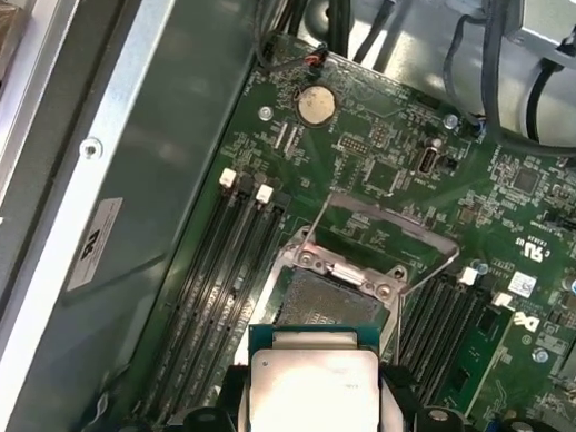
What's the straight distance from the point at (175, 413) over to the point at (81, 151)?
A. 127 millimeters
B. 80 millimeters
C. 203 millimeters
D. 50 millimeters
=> C.
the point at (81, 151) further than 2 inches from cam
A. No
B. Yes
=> B.
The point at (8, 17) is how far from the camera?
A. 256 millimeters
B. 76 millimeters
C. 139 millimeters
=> A.
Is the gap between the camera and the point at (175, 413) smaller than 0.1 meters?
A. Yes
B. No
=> B.
